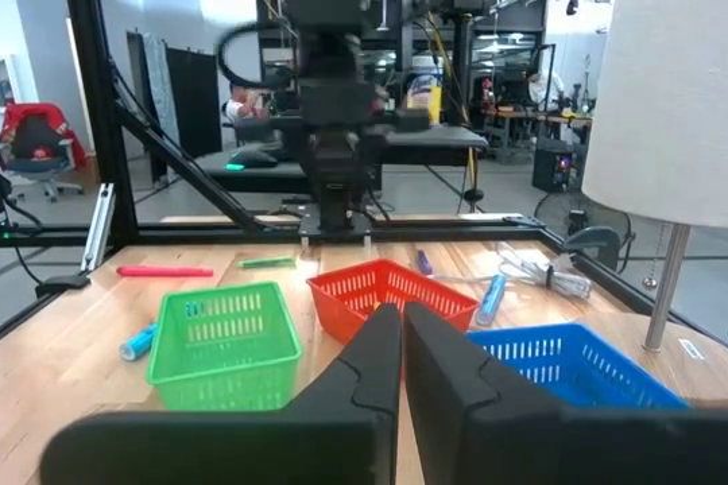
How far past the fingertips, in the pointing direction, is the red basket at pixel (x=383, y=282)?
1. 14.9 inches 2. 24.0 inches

1. 14.9 inches

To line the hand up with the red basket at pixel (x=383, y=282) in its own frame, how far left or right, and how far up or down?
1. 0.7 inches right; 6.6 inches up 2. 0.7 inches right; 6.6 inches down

2. 0.7 inches right; 6.6 inches down

